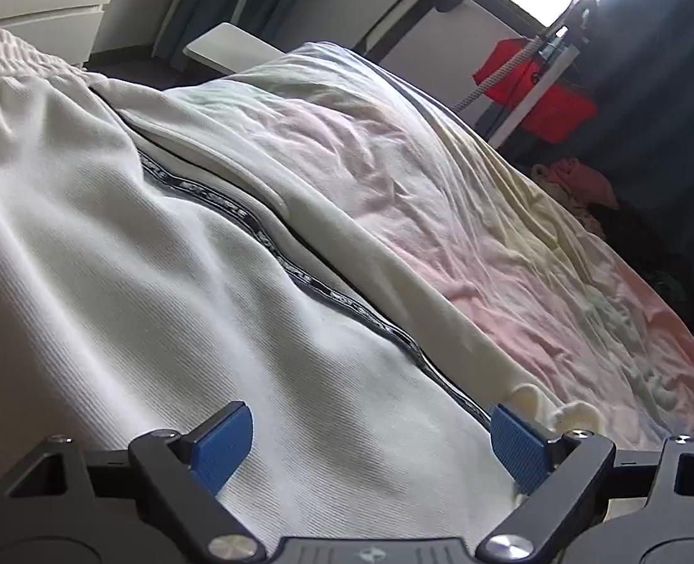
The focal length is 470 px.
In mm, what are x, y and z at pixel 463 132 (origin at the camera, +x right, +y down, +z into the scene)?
(176, -230, 692)

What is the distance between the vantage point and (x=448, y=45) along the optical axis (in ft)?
5.41

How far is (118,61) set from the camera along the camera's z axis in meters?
1.66

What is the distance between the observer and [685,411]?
1.926 ft

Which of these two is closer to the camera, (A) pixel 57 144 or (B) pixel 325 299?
(A) pixel 57 144

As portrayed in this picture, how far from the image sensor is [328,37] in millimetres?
1778

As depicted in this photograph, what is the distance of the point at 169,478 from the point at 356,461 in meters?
0.14

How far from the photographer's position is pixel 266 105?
0.46 m

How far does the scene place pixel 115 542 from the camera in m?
0.06

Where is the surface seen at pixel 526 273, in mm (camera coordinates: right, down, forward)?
(225, -12, 569)

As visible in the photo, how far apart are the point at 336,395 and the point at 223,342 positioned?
61 mm

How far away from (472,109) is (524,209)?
87.5 centimetres

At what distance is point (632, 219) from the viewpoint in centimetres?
144.3

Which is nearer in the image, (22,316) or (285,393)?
(22,316)

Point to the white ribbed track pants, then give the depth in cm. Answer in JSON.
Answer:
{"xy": [70, 261], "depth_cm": 16.9}

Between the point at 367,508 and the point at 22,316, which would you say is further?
the point at 367,508

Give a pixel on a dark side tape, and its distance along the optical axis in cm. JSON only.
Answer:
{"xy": [259, 235], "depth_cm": 27.3}

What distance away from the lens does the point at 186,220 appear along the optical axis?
227 millimetres

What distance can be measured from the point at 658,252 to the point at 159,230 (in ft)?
5.47
